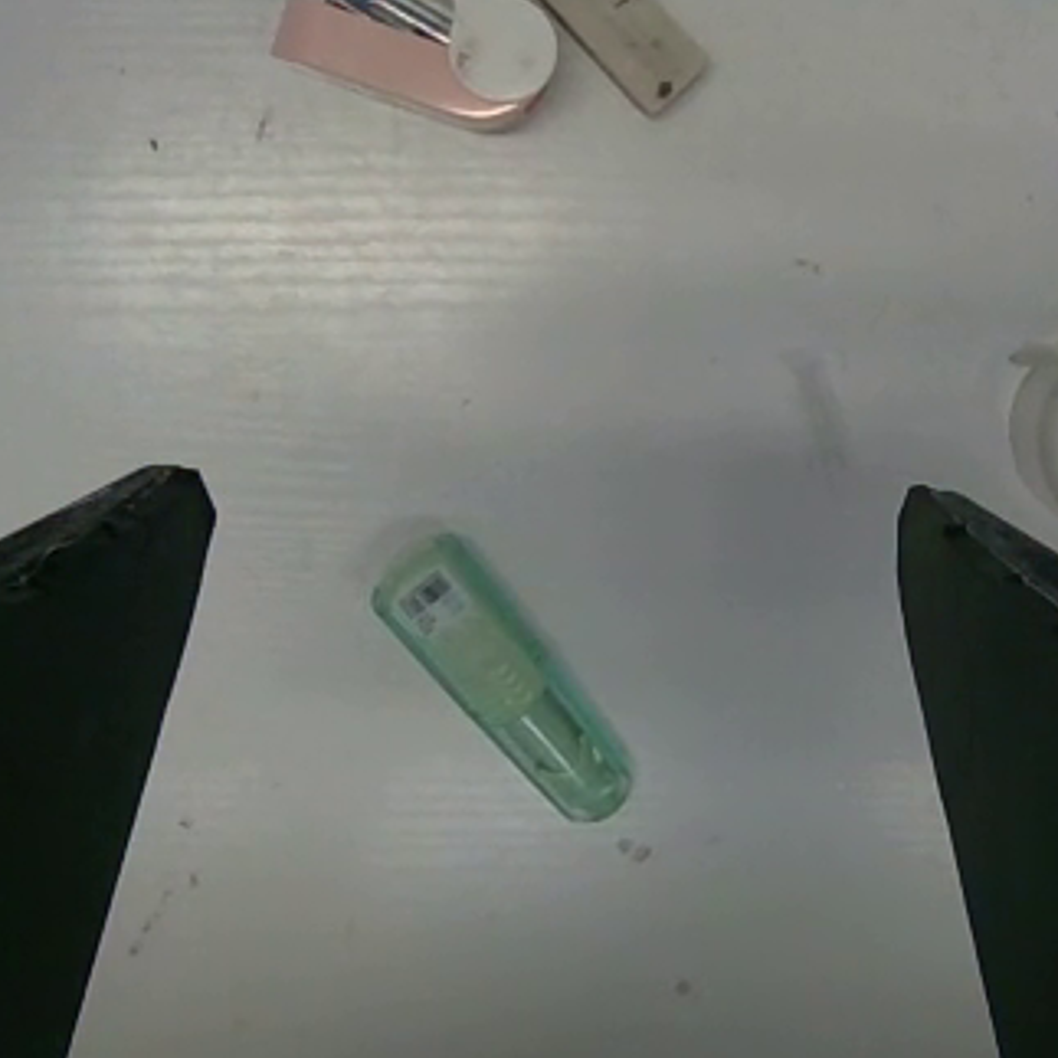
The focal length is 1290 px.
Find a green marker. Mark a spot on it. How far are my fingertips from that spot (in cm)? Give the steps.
Where the fingertips would meet: at (543, 506), depth ≈ 14.9 cm
Green marker: at (502, 682), depth ≈ 32.3 cm
Ahead = object depth - fingertip depth = 32.3 - 14.9 = 17.4 cm
Right of the fingertips ≈ -1.7 cm
Down from the fingertips ≈ 6.4 cm
Straight-line distance = √(ahead² + right² + down²) = √(17.4² + (-1.7)² + 6.4²) = 18.6 cm
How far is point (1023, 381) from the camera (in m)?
0.336
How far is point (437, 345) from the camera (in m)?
0.330
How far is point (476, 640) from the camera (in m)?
0.322
